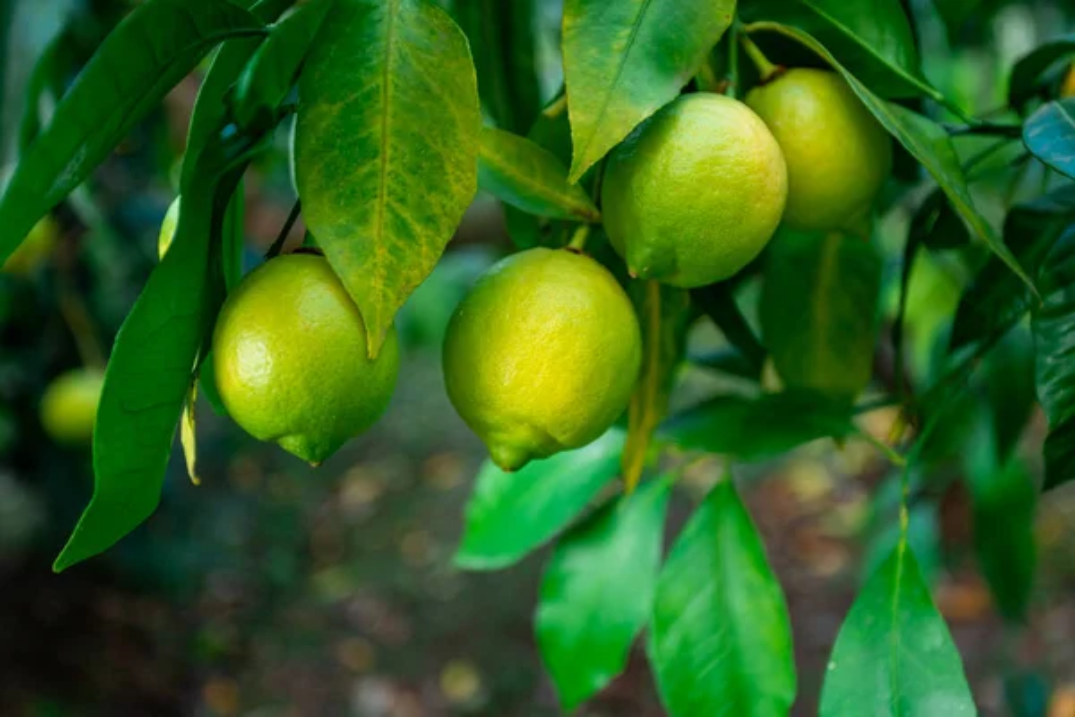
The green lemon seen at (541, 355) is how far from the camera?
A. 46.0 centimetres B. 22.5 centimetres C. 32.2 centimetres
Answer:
A
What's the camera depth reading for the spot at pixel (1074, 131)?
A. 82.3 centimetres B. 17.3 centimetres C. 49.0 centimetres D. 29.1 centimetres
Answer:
C
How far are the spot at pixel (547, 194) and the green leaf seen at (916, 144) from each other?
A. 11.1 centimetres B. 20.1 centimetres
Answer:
A
